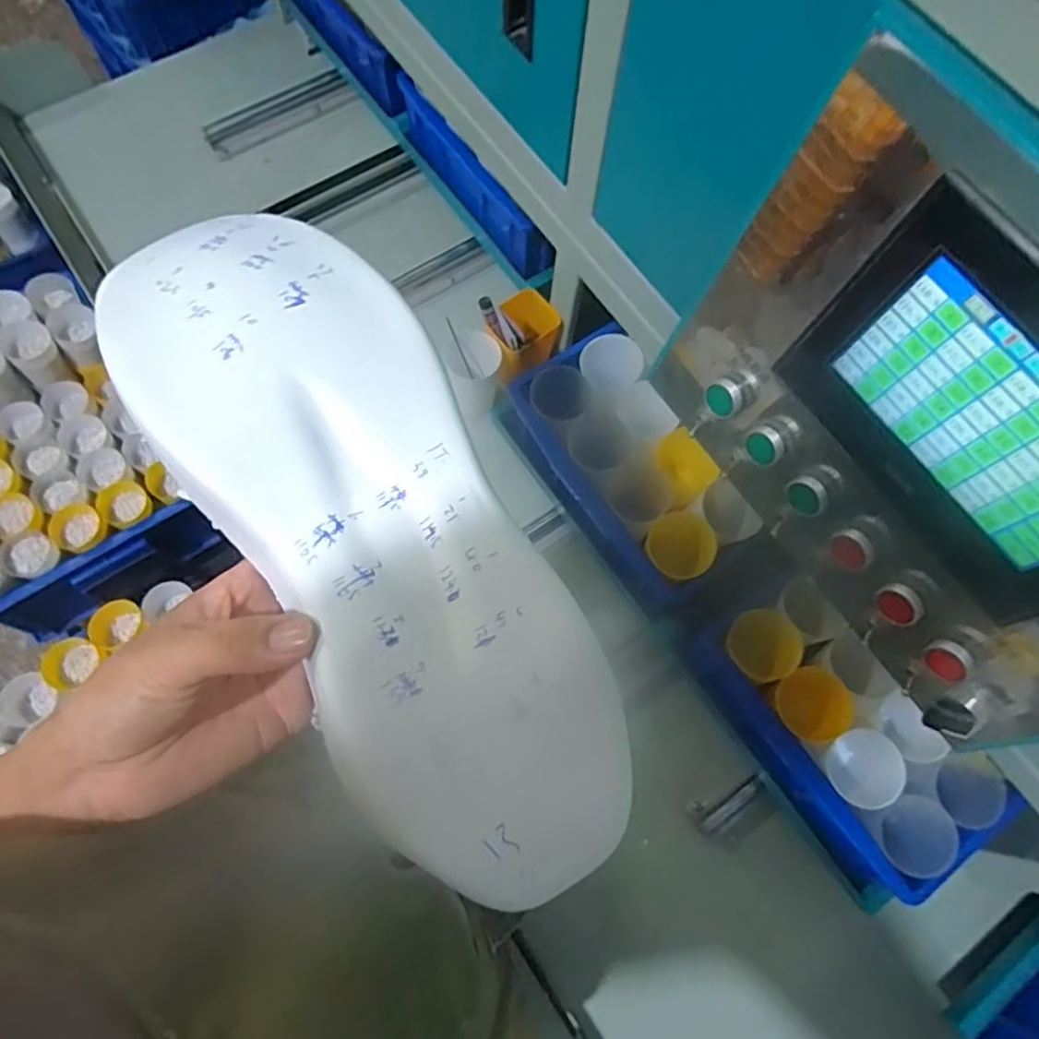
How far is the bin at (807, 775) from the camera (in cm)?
63.4
